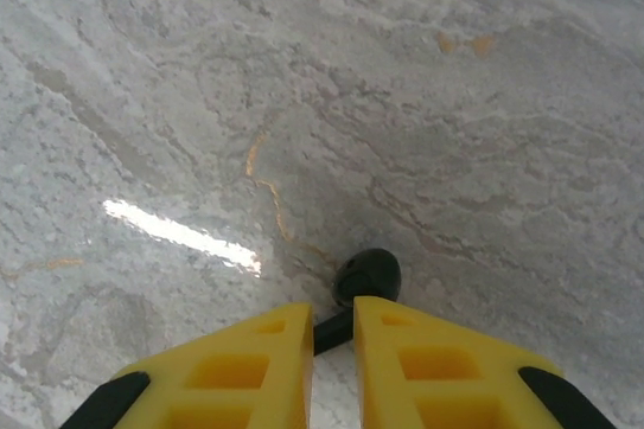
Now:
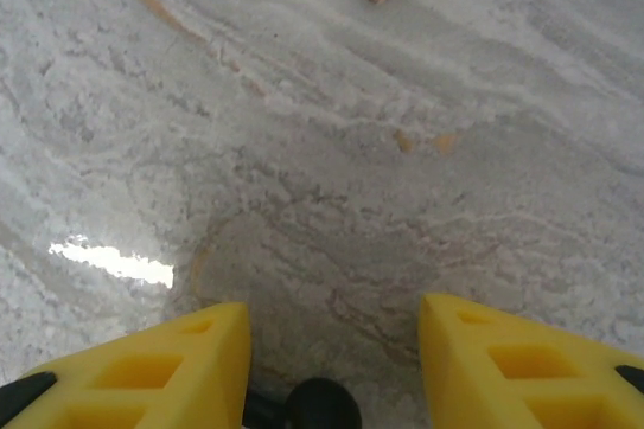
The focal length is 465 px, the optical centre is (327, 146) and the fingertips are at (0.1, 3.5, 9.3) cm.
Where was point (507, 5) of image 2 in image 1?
out of view
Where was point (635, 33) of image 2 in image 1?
out of view
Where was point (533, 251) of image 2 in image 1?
[561, 150]
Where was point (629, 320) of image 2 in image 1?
out of view
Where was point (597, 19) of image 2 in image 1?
out of view
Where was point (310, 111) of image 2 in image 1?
[359, 13]
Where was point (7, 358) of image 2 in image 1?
[89, 225]
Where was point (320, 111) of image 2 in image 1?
[369, 13]
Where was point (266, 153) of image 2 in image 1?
[318, 50]
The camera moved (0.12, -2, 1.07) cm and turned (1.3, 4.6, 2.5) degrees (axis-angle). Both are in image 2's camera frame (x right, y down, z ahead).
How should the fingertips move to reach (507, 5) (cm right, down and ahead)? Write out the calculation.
Same point in image 1: out of view, so can't triangulate
Estimated depth ~ 8.8 cm
Right of the camera = (x - centre x) * depth / focal length = (507 - 327) * 8.8 / 465 = 3.4 cm
Down from the camera = (y - centre y) * depth / focal length = (5 - 146) * 8.8 / 465 = -2.7 cm
Offset = (right, down, depth) - fingertips = (3.4, -2.7, 8.8) - (0.1, 3.5, 9.3) = (3.3, -6.2, -0.5) cm
Is that point where the fingertips would close? no
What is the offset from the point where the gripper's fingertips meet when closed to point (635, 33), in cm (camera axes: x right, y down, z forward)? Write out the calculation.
Same point in image 1: out of view, so can't triangulate
Estimated depth ~ 8.8 cm
Right of the camera = (x - centre x) * depth / focal length = (635 - 327) * 8.8 / 465 = 5.8 cm
Down from the camera = (y - centre y) * depth / focal length = (33 - 146) * 8.8 / 465 = -2.1 cm
Offset = (right, down, depth) - fingertips = (5.8, -2.1, 8.8) - (0.1, 3.5, 9.3) = (5.7, -5.6, -0.5) cm
Is that point where the fingertips would close? no
